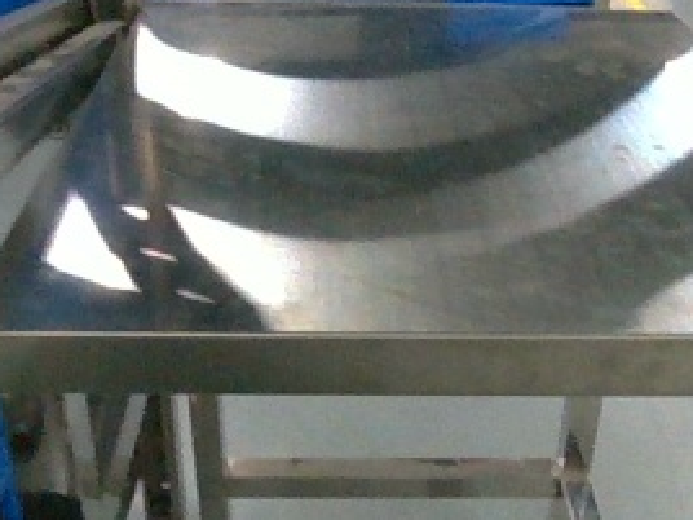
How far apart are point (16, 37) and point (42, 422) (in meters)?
0.393

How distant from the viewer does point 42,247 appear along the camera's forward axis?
60.1 cm

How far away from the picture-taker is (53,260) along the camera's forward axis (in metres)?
0.587

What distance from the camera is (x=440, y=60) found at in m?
0.938

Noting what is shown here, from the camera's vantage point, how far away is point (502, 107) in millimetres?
832

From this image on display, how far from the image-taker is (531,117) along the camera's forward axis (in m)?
0.808

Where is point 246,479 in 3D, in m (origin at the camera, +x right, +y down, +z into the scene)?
(-0.129, 0.286, 1.338)

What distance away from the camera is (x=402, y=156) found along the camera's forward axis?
73.9 cm

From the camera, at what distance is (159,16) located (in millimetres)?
1040

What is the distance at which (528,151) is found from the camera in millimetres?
746

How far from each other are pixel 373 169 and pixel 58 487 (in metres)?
0.296

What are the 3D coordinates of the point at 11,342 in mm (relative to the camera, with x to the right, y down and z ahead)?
(-166, 41, 513)

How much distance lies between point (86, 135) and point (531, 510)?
3.453 feet

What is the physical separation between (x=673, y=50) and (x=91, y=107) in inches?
20.84
